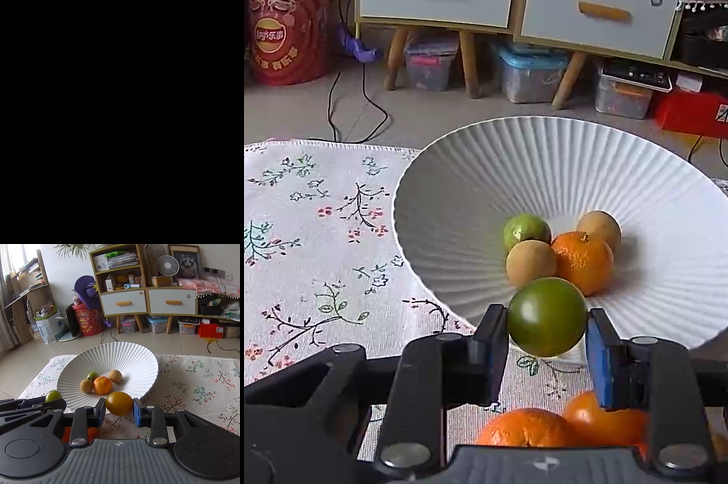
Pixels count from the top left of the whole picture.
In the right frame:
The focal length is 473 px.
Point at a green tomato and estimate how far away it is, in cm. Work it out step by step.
Location: (547, 316)
Endpoints: (548, 276), (548, 357)
Size in the image = 357 - 276 = 81 px
Actual size ≈ 2.7 cm
Distance = focal length * actual size / size in the image = 473 * 2.7 / 81 = 15.8 cm
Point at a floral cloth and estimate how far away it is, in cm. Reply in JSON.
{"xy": [244, 245], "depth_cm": 24.7}
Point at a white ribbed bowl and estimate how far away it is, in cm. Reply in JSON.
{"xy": [459, 182], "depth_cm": 28.5}
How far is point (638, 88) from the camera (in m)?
1.172
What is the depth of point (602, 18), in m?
1.031
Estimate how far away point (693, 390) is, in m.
0.082
